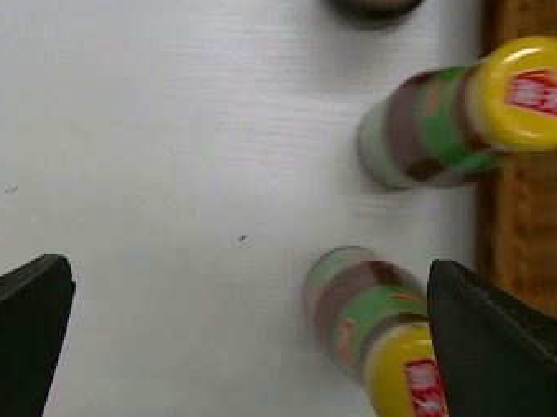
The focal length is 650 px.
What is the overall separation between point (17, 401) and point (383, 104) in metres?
0.22

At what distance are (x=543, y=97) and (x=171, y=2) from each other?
0.25m

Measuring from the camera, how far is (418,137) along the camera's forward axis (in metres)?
0.24

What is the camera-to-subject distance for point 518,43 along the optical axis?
0.18 meters

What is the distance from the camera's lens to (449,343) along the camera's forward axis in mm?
131

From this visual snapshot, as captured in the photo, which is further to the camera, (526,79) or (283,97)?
(283,97)

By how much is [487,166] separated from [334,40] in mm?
170

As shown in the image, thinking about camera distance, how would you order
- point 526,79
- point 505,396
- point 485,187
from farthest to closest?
point 485,187 > point 526,79 > point 505,396

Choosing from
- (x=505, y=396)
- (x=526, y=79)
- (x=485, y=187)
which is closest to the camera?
(x=505, y=396)

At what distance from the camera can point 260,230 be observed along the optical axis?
14.53 inches

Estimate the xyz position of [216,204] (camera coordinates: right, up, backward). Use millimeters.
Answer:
(-36, 2, -369)

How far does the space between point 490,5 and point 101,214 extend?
246 millimetres

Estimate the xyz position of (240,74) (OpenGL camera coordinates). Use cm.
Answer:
(-2.2, 7.6, -36.7)

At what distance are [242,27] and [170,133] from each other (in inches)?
2.90

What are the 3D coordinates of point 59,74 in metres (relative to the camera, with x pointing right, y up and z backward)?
(-0.125, 0.077, -0.367)

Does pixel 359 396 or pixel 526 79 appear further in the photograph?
pixel 359 396

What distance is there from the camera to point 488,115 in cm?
18.3

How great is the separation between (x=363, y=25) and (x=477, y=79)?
192mm

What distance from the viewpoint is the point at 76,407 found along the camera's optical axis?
1.215 feet

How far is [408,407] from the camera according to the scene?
0.18 meters

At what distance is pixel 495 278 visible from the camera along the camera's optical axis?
1.048 feet

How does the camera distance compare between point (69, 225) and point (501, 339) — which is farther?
point (69, 225)

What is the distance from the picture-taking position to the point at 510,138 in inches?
7.17
